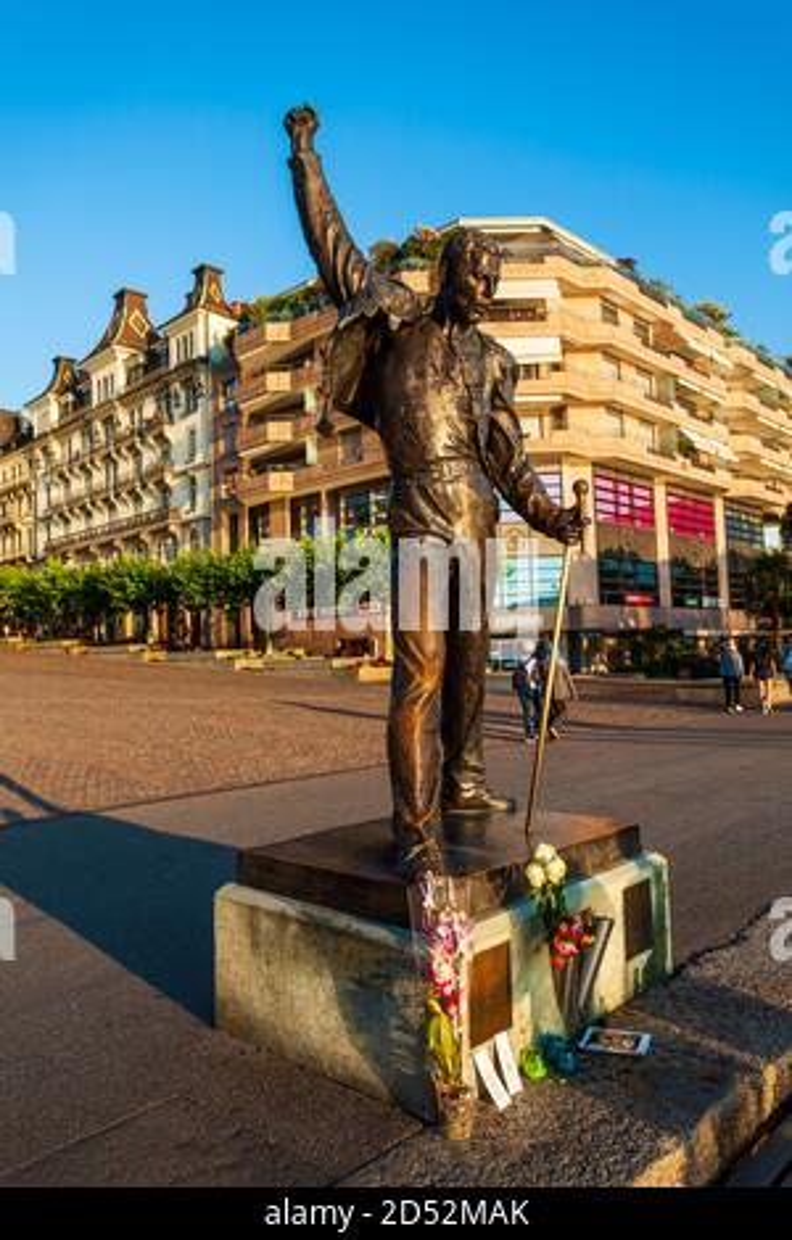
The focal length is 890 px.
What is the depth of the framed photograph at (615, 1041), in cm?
296.1
